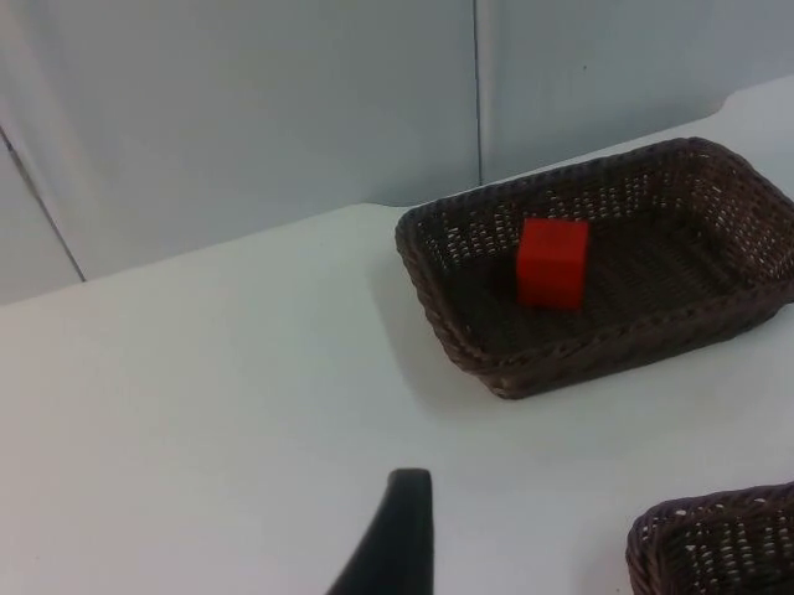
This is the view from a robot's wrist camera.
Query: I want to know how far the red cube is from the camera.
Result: Approximately 56.8 centimeters
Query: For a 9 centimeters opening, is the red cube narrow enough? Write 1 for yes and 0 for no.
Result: 1
